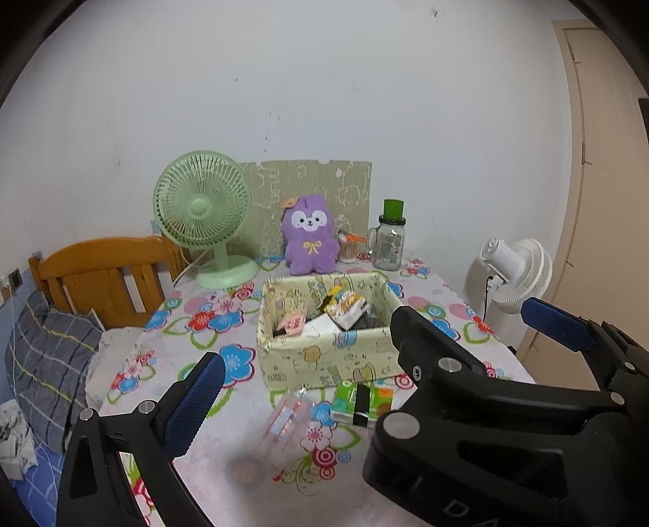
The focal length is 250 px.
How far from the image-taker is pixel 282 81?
50.4cm

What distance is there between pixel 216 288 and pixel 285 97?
538mm

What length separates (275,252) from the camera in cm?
74.0

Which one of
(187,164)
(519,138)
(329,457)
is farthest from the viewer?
(519,138)

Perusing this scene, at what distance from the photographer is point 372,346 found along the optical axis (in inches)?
11.61

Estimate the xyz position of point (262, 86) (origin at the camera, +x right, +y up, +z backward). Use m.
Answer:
(-0.176, 0.530, -0.504)

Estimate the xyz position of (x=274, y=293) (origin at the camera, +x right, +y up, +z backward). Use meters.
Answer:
(-0.086, -0.017, -0.400)

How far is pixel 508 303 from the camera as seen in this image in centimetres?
67.8

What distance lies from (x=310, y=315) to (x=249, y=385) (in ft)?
0.526

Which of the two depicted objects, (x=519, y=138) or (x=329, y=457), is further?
(x=519, y=138)

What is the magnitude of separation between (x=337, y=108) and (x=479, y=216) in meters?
0.619

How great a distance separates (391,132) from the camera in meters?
0.614

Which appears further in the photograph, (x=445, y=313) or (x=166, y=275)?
(x=166, y=275)

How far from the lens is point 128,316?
2.377 feet

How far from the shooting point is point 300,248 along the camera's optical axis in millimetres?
608

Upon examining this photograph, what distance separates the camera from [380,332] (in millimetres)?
286

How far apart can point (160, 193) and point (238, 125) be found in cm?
30.2
